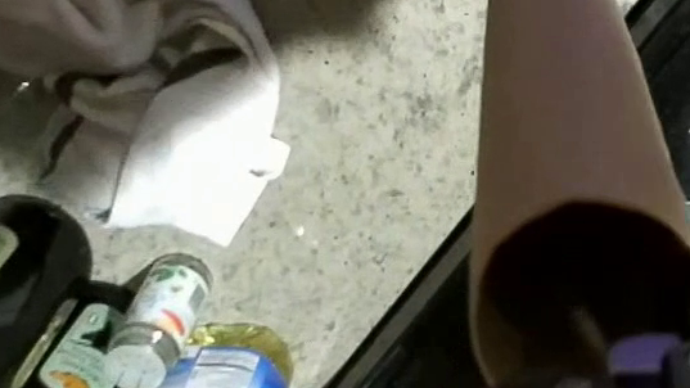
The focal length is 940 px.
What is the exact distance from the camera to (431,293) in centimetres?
66.5

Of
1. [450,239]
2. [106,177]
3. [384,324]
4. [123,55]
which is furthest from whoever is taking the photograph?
[384,324]

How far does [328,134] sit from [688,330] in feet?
1.721

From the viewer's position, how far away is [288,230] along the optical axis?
69.7cm

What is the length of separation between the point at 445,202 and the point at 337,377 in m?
0.189

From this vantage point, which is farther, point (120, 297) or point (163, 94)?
point (120, 297)

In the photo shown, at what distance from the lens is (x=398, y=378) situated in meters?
0.701

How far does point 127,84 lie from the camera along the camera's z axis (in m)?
0.598

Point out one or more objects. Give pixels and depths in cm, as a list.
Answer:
- crumpled cloth (199, 162): 63.6 cm

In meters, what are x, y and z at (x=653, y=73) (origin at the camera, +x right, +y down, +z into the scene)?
(0.183, -0.072, 0.541)

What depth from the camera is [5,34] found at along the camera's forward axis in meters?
0.614

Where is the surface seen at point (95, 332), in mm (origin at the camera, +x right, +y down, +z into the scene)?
(-169, 97, 700)

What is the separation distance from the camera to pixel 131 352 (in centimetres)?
64.1

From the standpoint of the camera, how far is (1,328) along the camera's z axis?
0.631 metres

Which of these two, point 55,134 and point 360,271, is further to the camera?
point 360,271

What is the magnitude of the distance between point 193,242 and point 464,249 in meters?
0.199

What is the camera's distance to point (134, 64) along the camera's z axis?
591mm

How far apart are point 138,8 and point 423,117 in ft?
0.607
